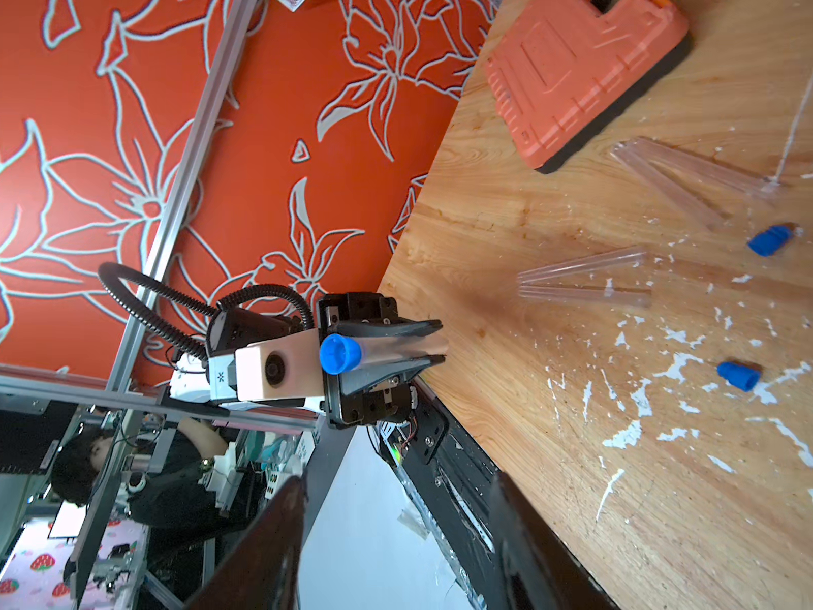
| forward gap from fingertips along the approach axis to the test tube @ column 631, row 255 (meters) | 0.267 |
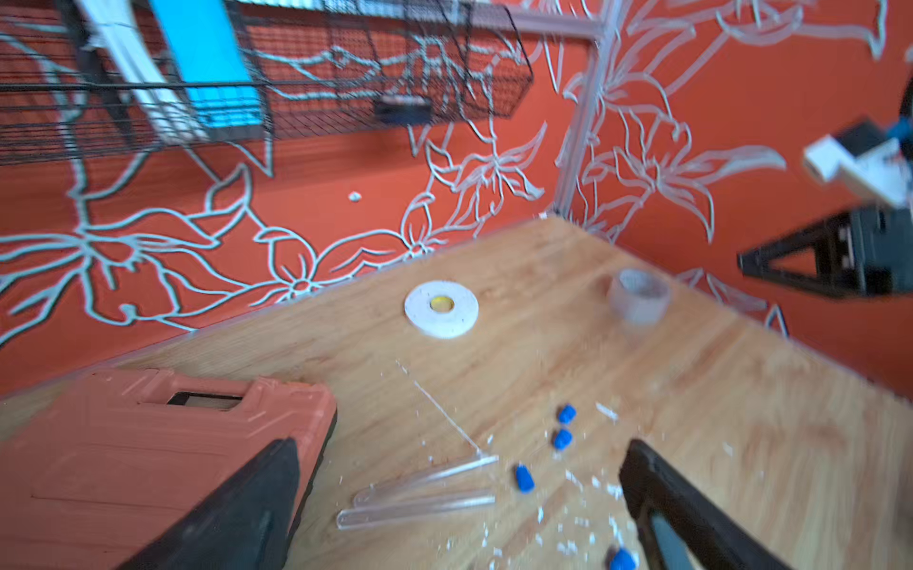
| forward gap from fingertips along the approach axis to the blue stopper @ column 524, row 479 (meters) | 0.146 |
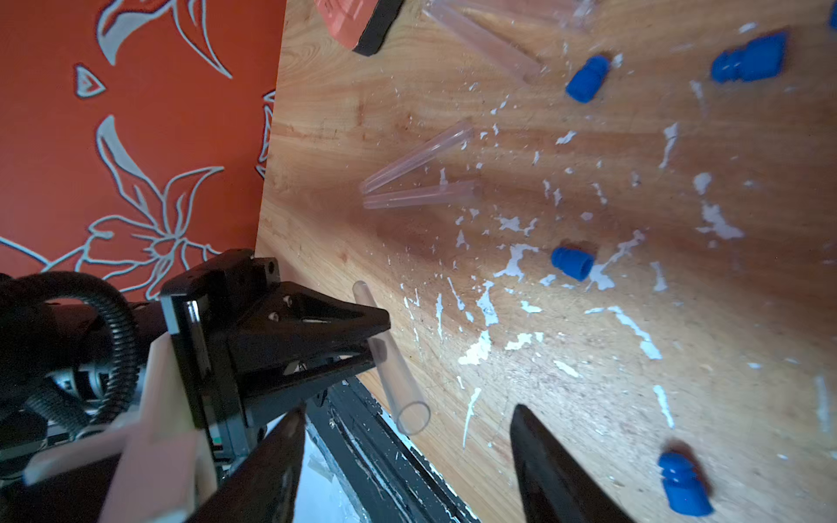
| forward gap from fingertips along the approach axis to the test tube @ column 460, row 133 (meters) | 0.193 |
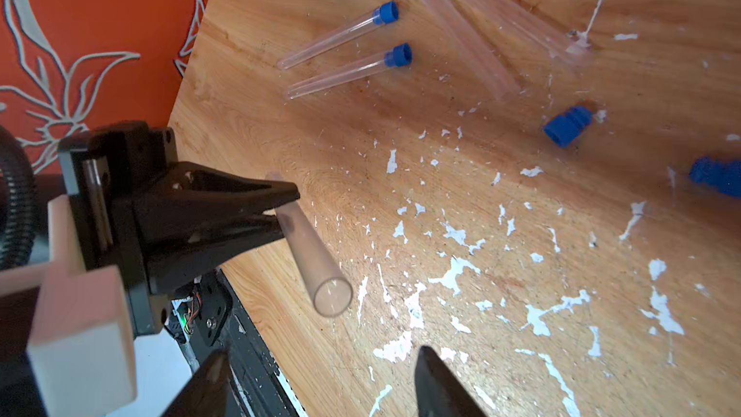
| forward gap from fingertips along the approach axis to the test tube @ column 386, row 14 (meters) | 0.256 |
